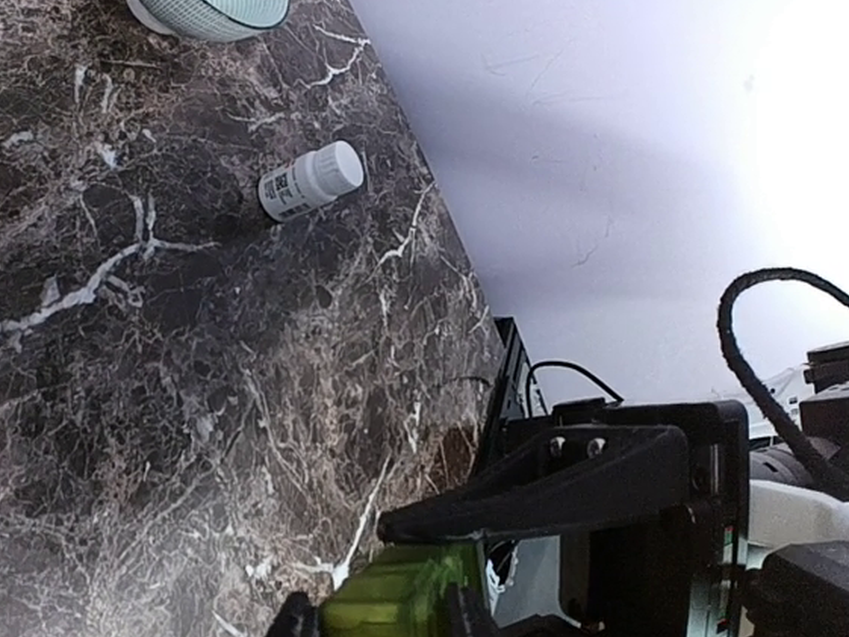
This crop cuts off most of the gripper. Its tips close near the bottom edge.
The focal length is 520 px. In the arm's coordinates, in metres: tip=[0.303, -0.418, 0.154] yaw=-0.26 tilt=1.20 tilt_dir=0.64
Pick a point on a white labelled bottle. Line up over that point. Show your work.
White labelled bottle: pixel (326, 174)
Where the gripper would land: (384, 611)
Error right in the image ≈ 0.083 m (measured parallel to the ground, though from here the point appears left of the landing spot)
Error up in the image ≈ 0.206 m
Image right, in the arm's axes = (cos(yaw), sin(yaw)) = (cos(-0.26), sin(-0.26)) = (0.966, -0.257)
Image up, in the arm's axes = (-sin(yaw), cos(yaw)) = (0.257, 0.966)
Move = error right × image right + error up × image up = 0.083 × (0.966, -0.257) + 0.206 × (0.257, 0.966) = (0.133, 0.178) m
Target = tip + move = (0.303, -0.418) + (0.133, 0.178) = (0.436, -0.240) m
Distance to move = √(0.133² + 0.178²) = 0.222 m
Already lined up (within 0.02 m)? 0.222 ≥ 0.02, so no
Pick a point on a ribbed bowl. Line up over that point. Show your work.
Ribbed bowl: pixel (205, 5)
Where the gripper would land: (384, 611)
Error right in the image ≈ -0.028 m
Error up in the image ≈ 0.236 m
Image right, in the arm's axes = (cos(yaw), sin(yaw)) = (cos(-0.26), sin(-0.26)) = (0.966, -0.257)
Image up, in the arm's axes = (-sin(yaw), cos(yaw)) = (0.257, 0.966)
Move = error right × image right + error up × image up = -0.028 × (0.966, -0.257) + 0.236 × (0.257, 0.966) = (0.034, 0.235) m
Target = tip + move = (0.303, -0.418) + (0.034, 0.235) = (0.337, -0.183) m
Distance to move = √(0.034² + 0.235²) = 0.237 m
Already lined up (within 0.02 m)? 0.237 ≥ 0.02, so no
